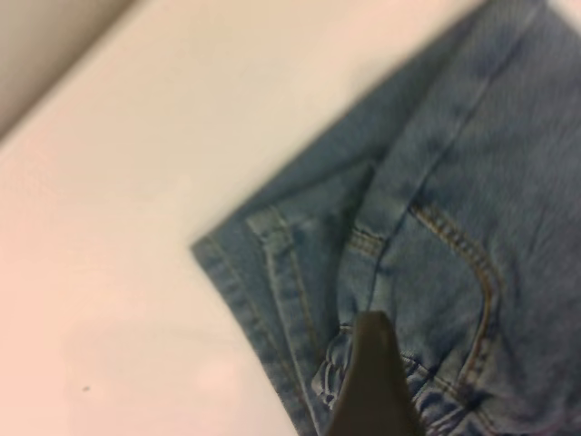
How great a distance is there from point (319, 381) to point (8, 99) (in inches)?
10.15

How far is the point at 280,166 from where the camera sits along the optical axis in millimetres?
323

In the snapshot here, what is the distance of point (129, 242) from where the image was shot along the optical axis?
0.35 m

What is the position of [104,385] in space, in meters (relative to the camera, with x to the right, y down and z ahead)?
(-0.125, 0.106, 0.368)

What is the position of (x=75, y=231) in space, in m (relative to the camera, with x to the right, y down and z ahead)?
(-0.141, 0.005, 0.359)

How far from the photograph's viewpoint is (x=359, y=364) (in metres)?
0.10

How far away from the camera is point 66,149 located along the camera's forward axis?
353 mm

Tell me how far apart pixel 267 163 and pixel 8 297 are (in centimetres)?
20.0

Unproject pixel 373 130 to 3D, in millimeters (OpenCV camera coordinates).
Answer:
(43, -52, 312)

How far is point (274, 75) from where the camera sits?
0.32 meters

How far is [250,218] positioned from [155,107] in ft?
0.29

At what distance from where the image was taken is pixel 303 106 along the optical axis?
318 millimetres

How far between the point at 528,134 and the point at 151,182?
0.22 meters

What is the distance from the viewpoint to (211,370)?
35.5 centimetres

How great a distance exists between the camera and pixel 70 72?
0.34 metres

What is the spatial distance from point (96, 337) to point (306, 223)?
161 millimetres

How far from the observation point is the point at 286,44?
31.7 cm

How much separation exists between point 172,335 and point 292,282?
9.1 cm
